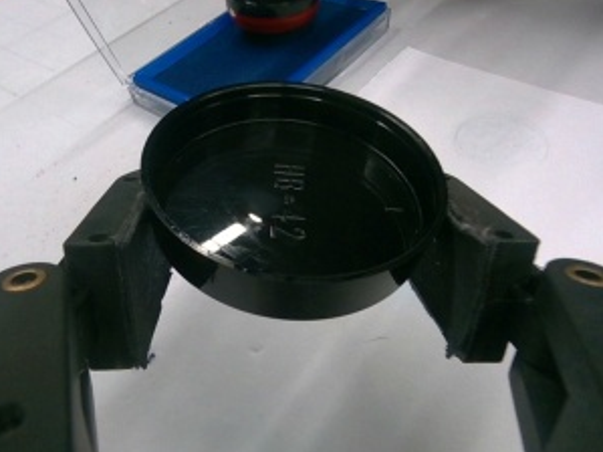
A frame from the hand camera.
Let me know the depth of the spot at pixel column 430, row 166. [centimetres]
About 10.5cm.
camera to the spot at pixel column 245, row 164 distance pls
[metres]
Roughly 0.121m.
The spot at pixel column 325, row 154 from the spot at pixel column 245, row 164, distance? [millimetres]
23mm
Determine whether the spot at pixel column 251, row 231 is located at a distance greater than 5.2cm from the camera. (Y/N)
Y
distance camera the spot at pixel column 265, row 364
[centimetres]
14.8cm from the camera.
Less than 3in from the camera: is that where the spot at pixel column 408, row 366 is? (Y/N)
N
